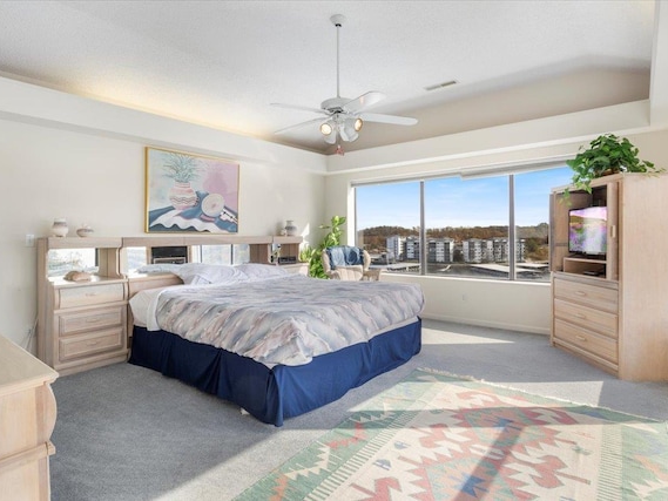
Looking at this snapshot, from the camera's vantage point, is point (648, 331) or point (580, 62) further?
point (580, 62)

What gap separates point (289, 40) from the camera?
353cm

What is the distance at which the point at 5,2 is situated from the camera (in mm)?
2799

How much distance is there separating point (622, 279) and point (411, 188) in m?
3.54

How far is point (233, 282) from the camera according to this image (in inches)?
180

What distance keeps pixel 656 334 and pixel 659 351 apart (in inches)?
5.6

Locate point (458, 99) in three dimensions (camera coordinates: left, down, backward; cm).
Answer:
(-170, -208, -553)

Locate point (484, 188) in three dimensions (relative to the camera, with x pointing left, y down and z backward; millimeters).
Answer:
(-2226, -924, -5999)

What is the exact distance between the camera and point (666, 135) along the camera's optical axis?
177 inches

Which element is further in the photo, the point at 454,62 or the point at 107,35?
the point at 454,62

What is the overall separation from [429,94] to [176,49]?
311 centimetres

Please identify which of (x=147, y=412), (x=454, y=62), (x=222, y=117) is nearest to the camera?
(x=147, y=412)

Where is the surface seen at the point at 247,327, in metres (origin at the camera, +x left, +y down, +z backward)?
(0.63, 0.56, -2.88)

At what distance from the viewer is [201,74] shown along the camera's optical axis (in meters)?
4.11

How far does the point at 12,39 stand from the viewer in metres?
3.23

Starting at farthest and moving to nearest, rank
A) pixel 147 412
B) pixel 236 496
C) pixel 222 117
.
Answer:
1. pixel 222 117
2. pixel 147 412
3. pixel 236 496

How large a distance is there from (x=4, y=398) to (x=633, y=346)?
437 cm

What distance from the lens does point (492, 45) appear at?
3.80 metres

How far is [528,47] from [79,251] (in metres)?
5.02

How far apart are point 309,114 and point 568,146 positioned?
3.34 m

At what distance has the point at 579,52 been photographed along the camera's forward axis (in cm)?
410

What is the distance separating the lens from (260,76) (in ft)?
14.0

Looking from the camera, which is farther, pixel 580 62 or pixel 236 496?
pixel 580 62
